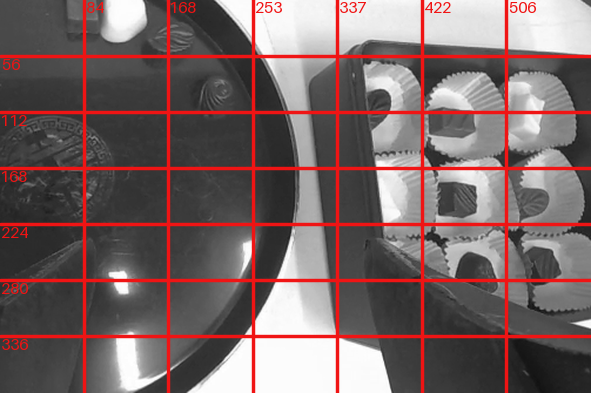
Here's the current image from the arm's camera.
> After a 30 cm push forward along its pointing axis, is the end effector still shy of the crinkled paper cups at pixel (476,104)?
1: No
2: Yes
1
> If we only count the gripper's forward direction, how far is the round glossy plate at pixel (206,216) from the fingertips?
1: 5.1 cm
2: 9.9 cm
2
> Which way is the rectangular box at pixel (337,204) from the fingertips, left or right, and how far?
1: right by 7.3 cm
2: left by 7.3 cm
1
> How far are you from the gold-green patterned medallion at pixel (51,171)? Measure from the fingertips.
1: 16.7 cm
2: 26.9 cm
1
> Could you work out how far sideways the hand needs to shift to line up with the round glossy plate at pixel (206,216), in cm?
Left by 1.5 cm.
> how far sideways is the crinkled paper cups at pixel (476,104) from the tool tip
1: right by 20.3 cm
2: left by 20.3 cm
1
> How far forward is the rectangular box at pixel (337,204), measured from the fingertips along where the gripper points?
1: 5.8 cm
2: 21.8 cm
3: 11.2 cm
3
